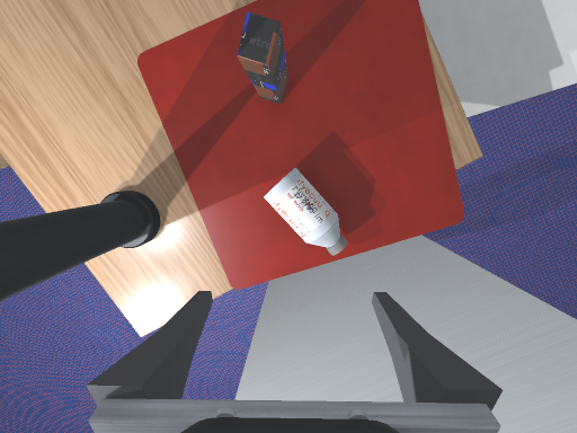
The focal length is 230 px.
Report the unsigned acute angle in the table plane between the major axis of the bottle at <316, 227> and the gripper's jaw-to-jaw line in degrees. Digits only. 48
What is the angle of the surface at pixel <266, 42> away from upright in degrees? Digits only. 90
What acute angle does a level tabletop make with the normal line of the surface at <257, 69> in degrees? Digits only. 0
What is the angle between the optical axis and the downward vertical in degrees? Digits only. 12
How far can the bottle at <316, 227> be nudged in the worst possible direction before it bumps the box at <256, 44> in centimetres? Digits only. 9
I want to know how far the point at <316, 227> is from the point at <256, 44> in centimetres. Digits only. 20
